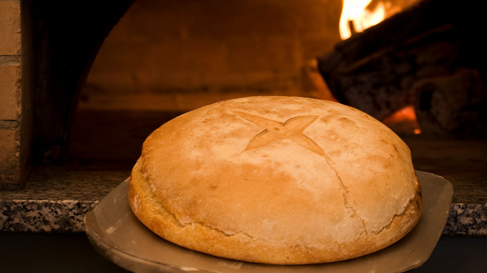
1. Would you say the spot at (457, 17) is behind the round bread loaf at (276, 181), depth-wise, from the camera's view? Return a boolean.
true
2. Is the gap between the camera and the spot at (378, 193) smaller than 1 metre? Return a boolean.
true
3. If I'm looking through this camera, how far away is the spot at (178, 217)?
Looks like 73.7 centimetres.
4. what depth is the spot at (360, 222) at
Maybe 72.0 centimetres.
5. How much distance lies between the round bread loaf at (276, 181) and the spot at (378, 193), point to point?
Best guess: 10.0 centimetres.
